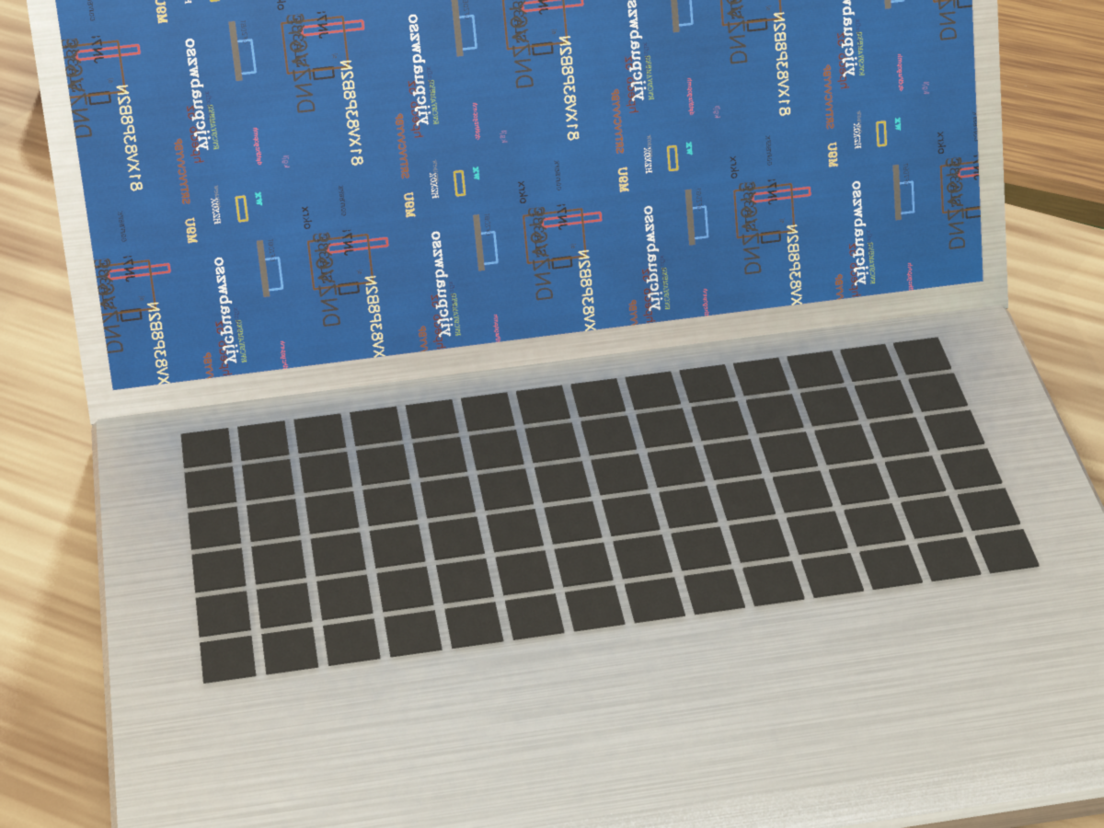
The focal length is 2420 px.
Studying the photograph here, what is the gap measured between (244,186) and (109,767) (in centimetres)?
20.4

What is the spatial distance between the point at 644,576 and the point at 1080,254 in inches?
9.44

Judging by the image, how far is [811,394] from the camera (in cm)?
82.1

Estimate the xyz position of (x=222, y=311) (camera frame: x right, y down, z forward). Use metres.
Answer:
(-0.111, -0.035, 0.814)

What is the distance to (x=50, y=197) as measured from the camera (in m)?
0.928

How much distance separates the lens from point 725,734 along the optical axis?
71.4 centimetres

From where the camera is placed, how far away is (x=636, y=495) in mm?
787

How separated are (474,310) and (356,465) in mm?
70

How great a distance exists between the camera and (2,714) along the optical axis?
2.426ft

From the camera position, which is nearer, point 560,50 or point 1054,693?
point 1054,693

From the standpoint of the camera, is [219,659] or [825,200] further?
[825,200]

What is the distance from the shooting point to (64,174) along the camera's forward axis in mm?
794

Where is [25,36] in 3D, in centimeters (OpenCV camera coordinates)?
(-22.0, -15.8, 100.9)

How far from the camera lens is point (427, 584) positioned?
759 mm

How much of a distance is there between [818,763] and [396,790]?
0.123m

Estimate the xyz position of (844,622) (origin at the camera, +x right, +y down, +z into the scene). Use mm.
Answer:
(90, 64, 746)

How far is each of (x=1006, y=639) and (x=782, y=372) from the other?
0.447 ft

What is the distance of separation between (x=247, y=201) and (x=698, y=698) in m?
0.228

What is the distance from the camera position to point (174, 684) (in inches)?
28.79

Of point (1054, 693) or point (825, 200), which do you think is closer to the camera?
point (1054, 693)

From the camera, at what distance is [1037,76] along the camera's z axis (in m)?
1.588
